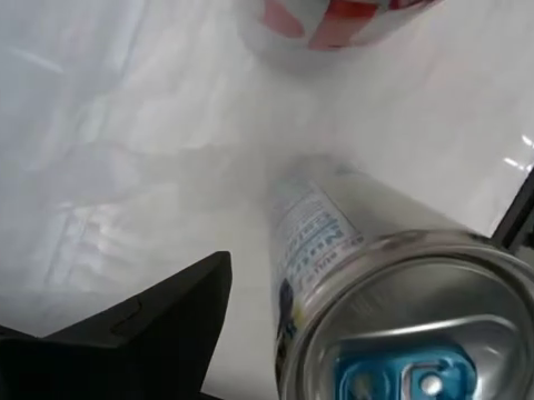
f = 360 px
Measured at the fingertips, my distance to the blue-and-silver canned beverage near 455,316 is 0.05m.
